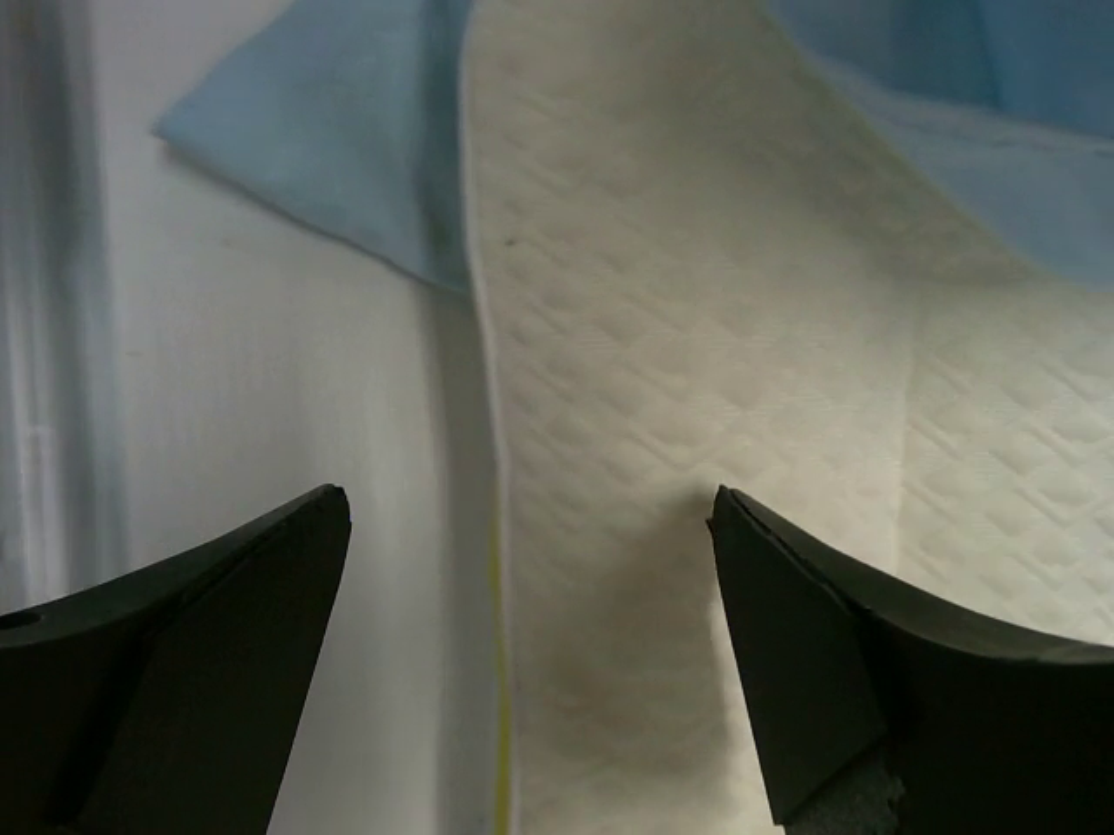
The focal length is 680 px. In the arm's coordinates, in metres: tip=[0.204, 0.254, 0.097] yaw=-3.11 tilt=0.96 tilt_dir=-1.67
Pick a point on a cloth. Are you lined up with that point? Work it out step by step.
Cloth: pixel (326, 117)
Spot straight below the gripper: (518, 499)
Offset right in the picture ≈ -0.056 m
Offset up in the picture ≈ 0.119 m
Picture right, in the arm's axes = (cos(yaw), sin(yaw)) = (cos(-3.11), sin(-3.11)) = (-1.000, -0.032)
Picture up, in the arm's axes = (-sin(yaw), cos(yaw)) = (0.032, -1.000)
Move = offset right × picture right + offset up × picture up = -0.056 × (-1.000, -0.032) + 0.119 × (0.032, -1.000) = (0.060, -0.117) m
Target = tip + move = (0.204, 0.254) + (0.060, -0.117) = (0.264, 0.137) m
Length of the move = √(0.060² + (-0.117)²) = 0.131 m
Lined up (within 0.02 m)? 0.131 ≥ 0.02, so no
